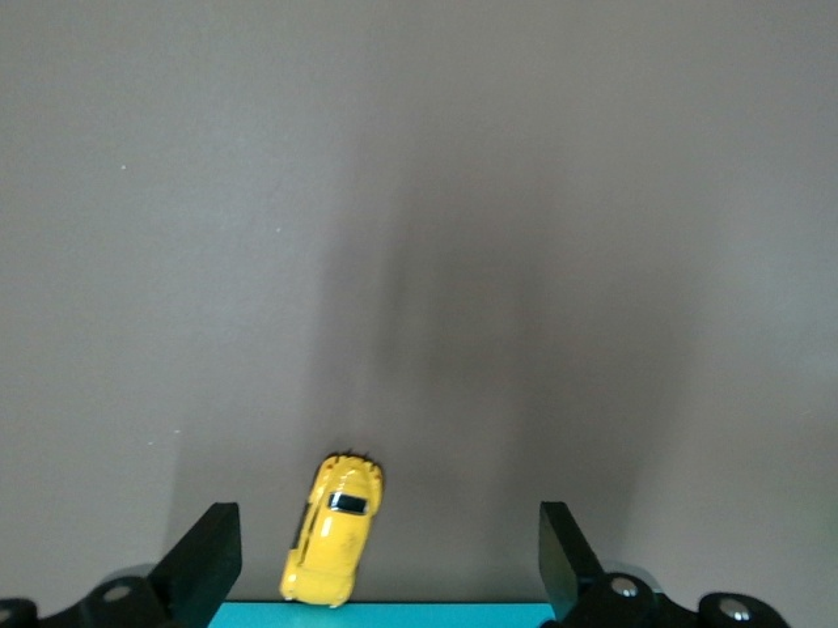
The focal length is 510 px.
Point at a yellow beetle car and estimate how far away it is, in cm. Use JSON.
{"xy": [345, 500], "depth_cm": 32.6}
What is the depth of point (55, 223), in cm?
29.6
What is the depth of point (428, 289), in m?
0.342
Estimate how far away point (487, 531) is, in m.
0.381
